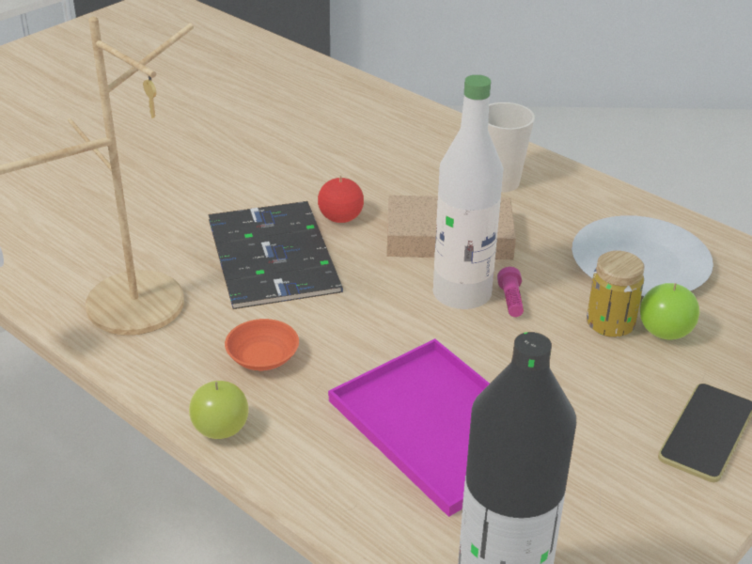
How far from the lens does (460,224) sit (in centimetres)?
135.2

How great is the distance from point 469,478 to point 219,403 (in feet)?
1.126

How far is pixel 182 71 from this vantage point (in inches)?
76.54

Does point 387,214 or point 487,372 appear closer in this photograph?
point 487,372

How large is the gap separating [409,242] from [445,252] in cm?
12.1

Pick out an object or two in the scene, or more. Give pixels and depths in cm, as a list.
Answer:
- book (273, 255): 150.0 cm
- jar (616, 293): 134.0 cm

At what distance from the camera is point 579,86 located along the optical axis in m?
3.767

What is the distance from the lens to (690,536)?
1.138 metres

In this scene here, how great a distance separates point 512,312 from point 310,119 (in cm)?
58.0

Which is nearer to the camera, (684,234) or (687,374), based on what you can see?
(687,374)

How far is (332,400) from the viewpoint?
128.1 cm

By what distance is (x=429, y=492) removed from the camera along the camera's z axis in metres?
1.169

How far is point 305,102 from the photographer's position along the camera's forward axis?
1.860 meters

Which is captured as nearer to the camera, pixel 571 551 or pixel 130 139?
pixel 571 551

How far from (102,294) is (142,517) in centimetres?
106.0

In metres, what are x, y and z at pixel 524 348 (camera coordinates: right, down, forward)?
(0.117, 0.052, 0.889)

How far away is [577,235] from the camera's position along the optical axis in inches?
60.44

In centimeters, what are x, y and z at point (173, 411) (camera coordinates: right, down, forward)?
(-22.9, 14.6, 127.3)
